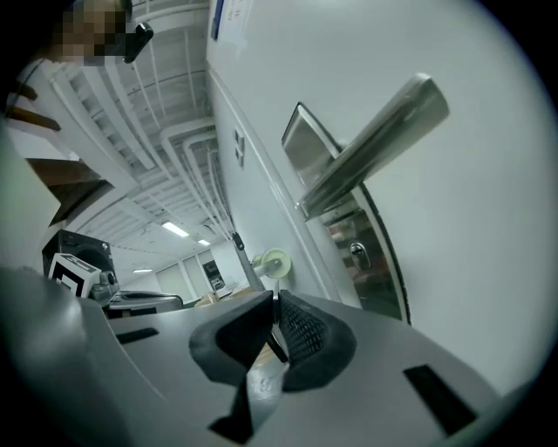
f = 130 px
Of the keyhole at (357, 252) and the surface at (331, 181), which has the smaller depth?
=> The surface at (331, 181).
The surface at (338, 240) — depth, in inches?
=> About 6.8 in.
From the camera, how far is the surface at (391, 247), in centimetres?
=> About 11.3 cm.
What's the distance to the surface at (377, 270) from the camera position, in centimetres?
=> About 13.1 cm.
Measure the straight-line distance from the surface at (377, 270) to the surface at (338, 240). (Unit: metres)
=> About 0.063 m.
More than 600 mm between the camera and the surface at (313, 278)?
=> No.
